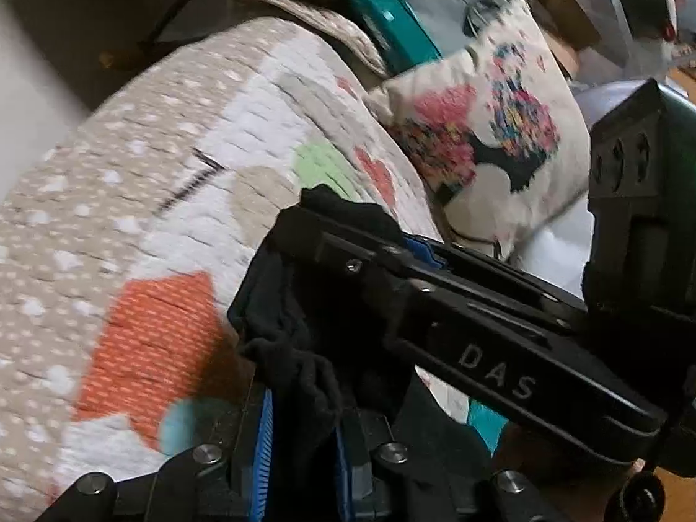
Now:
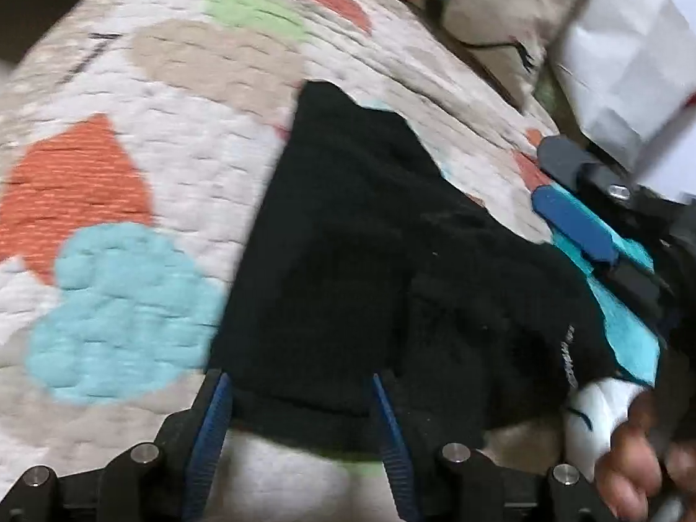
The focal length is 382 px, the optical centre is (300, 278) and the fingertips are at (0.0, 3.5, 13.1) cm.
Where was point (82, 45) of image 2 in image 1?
[184, 159]
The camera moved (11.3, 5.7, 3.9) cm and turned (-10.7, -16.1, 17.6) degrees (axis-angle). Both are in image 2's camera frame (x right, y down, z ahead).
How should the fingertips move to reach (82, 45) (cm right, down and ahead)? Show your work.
Same point in image 1: (184, 159)
Lens distortion: too large to triangulate
Estimated depth ≈ 19.5 cm
Right of the camera ≈ -15.1 cm
Down from the camera ≈ -16.1 cm
Offset = (right, down, depth) − fingertips = (-15.1, -16.1, 19.5) − (0.0, 3.5, 13.1) = (-15.1, -19.6, 6.4) cm
If I closed now, would that point be between the fingertips? no
